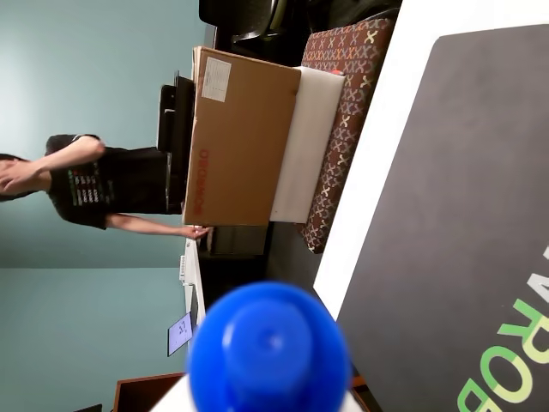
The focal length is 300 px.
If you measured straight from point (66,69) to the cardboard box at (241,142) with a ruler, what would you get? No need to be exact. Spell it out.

Two hundred twenty-three centimetres.

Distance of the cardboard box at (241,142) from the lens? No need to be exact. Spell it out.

Seventy centimetres.

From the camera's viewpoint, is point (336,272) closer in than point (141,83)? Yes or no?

Yes.

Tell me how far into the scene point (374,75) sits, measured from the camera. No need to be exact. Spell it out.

Sixty-five centimetres.

